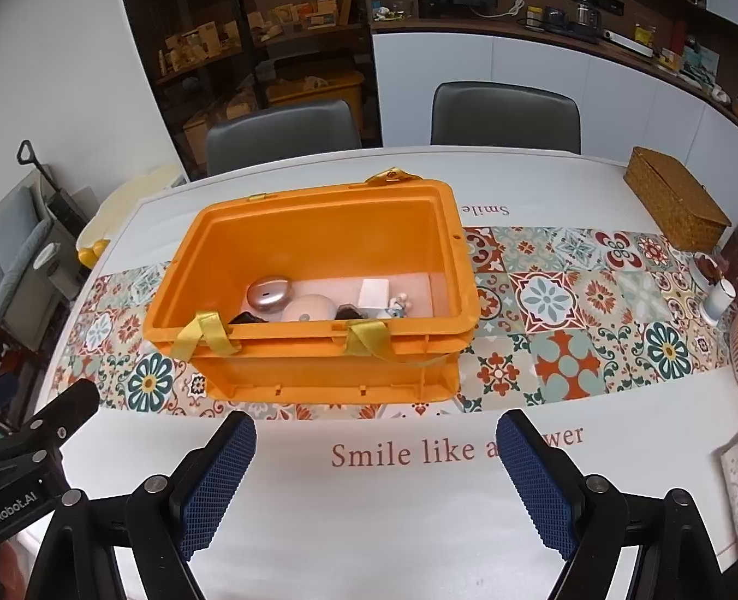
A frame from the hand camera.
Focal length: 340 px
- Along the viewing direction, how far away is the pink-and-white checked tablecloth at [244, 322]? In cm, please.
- no pink-and-white checked tablecloth in view
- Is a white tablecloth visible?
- yes
